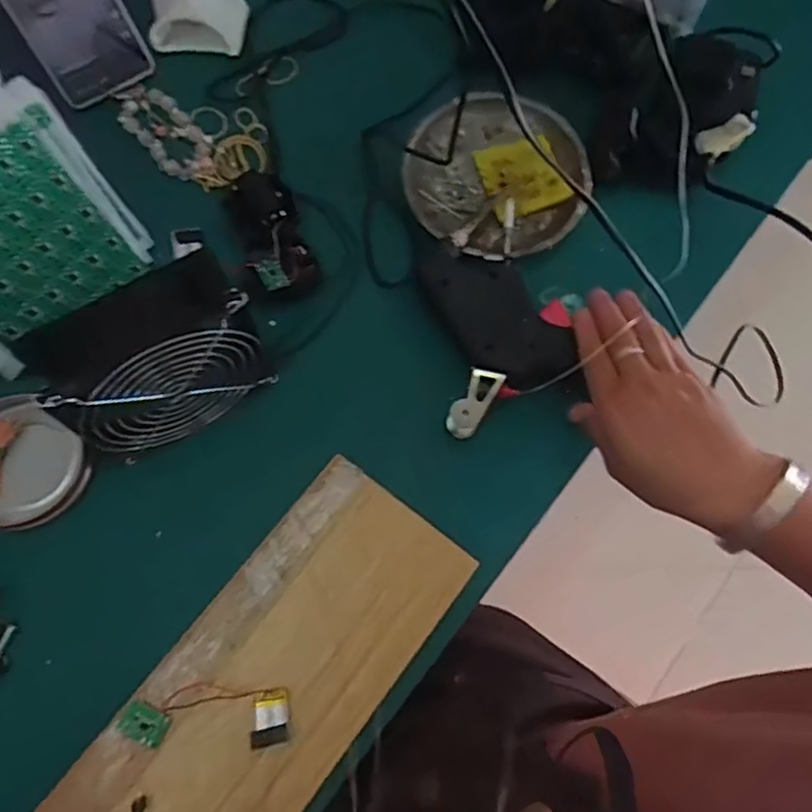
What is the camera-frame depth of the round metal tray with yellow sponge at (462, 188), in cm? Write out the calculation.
Edge pixels: (400, 177), (592, 177)
Real size parallel to the image plane ≈ 15.2 cm
Size in pixels = 592 - 400 = 192 px
Focal length ≈ 650 px
Depth = focal length · real size / size in pixels = 650 · 15.2 / 192 = 51.5 cm
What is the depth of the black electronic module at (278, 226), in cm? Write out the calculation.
Edge pixels: (246, 172), (295, 298)
Real size parallel to the image plane ≈ 10.3 cm
Size in pixels = √((295 - 246)² + (298 - 172)²) = 135 px
Depth = focal length · real size / size in pixels = 650 · 10.3 / 135 = 49.6 cm
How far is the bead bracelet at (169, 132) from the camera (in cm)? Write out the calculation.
Edge pixels: (125, 90), (202, 173)
Real size parallel to the image plane ≈ 9.2 cm
Size in pixels = √((202 - 125)² + (173 - 90)²) = 113 px
Depth = focal length · real size / size in pixels = 650 · 9.2 / 113 = 52.9 cm
